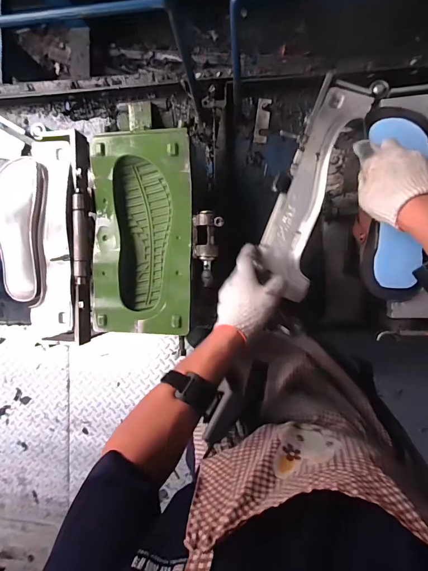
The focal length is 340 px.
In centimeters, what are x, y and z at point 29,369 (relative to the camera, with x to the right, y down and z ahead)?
(-92.1, 42.0, 171.3)

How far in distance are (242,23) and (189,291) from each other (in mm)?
1315

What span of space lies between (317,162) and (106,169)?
348 millimetres

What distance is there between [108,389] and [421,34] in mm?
2031

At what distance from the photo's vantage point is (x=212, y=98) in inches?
28.07

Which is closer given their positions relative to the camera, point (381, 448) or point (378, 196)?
point (378, 196)

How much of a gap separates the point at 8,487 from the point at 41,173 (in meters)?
1.96

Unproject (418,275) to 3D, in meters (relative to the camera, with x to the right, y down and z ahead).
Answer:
(0.262, -0.013, 0.440)

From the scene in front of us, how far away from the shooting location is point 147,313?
23.50 inches

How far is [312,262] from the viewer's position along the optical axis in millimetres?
708

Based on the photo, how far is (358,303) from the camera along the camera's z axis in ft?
2.30

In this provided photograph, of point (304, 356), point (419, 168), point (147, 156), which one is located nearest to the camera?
point (419, 168)

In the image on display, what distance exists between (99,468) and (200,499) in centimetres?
13.3

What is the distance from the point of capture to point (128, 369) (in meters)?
1.62

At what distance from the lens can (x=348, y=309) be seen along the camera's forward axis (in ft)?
2.32

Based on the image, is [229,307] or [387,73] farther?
[387,73]

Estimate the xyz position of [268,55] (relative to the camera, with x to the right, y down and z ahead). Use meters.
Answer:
(0.223, -0.942, 1.404)

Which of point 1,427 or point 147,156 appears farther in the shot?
point 1,427

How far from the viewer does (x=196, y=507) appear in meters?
0.29

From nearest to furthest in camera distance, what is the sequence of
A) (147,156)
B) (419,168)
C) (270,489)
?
1. (270,489)
2. (419,168)
3. (147,156)

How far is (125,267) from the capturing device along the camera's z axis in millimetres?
606

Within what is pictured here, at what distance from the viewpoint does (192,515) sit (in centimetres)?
28.5

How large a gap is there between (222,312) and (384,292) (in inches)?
9.78
